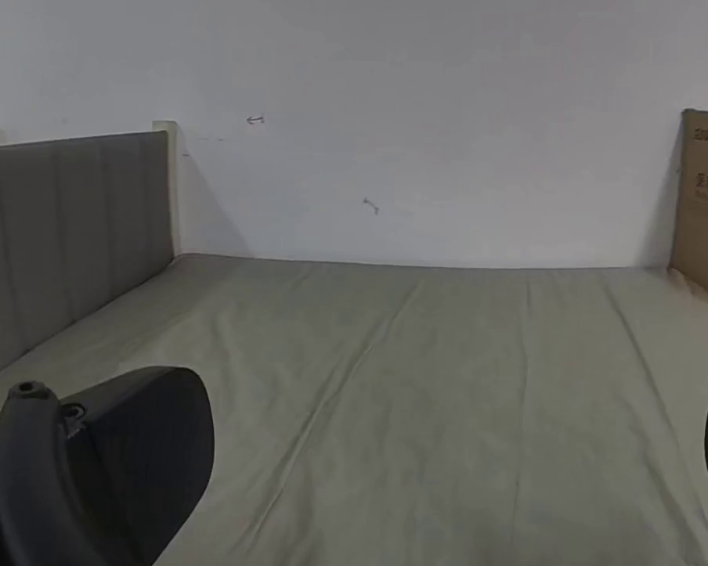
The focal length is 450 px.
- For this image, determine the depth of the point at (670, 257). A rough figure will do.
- 1.14 metres.
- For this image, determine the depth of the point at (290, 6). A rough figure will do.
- 1.05 metres.
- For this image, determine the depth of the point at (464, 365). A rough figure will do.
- 0.74 metres.
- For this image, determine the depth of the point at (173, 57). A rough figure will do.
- 1.14 metres.
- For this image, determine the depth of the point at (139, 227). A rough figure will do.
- 1.07 metres.
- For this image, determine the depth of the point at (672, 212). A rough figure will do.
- 1.10 metres.
